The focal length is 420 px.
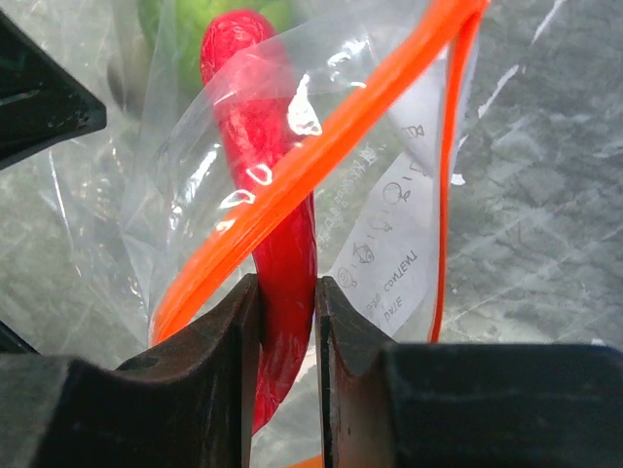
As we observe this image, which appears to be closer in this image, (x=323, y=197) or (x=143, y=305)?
(x=323, y=197)

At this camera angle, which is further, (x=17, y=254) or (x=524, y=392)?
(x=17, y=254)

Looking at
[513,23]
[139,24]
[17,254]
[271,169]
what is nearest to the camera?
[271,169]

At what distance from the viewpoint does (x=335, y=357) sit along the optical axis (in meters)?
0.080

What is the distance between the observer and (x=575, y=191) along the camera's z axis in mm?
213

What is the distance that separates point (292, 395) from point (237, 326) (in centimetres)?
17.7

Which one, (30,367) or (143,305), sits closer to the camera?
(30,367)

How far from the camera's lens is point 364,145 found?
233mm

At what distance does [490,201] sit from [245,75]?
0.516ft

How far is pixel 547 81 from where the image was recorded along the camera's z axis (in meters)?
0.211

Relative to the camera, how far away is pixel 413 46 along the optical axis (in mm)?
138

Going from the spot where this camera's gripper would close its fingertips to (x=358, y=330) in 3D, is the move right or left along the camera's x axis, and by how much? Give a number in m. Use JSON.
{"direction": "right", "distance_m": 0.018}

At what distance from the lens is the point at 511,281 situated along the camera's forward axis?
224 millimetres

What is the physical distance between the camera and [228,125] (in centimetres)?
11.8

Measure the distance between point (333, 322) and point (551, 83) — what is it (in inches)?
7.39

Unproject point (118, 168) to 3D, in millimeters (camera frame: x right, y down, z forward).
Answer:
(-124, -42, 268)

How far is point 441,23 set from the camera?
0.140 metres

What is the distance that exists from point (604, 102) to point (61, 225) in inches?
12.89

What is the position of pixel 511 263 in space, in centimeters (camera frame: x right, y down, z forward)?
(10.6, 1.6, 22.3)

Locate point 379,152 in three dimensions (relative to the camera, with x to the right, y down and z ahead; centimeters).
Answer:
(3.7, -4.4, 23.1)

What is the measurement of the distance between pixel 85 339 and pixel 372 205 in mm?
216

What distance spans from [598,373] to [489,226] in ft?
0.672

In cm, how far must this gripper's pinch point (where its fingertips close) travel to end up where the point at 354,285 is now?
9.7

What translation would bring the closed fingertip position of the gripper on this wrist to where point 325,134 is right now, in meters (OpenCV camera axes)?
(0.012, -0.048, -0.021)

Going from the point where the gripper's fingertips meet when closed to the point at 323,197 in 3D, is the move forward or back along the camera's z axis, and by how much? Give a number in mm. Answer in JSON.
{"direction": "forward", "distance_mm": 92}

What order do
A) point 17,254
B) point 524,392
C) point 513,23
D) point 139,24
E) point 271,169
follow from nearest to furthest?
1. point 524,392
2. point 271,169
3. point 513,23
4. point 139,24
5. point 17,254

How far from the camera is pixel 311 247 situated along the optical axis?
13.3 cm
